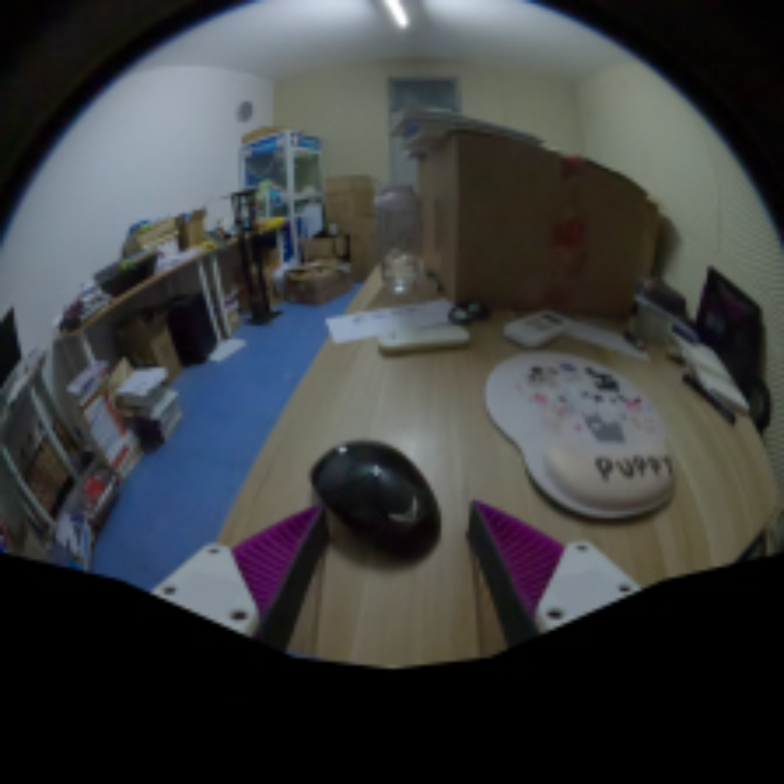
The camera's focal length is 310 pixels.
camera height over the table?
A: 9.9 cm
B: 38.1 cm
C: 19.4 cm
C: 19.4 cm
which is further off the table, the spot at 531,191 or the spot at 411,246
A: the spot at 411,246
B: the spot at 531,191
B: the spot at 531,191
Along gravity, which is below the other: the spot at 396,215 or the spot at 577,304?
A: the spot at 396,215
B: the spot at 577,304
B: the spot at 577,304
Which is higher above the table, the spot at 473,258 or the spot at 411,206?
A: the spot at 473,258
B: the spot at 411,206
B: the spot at 411,206
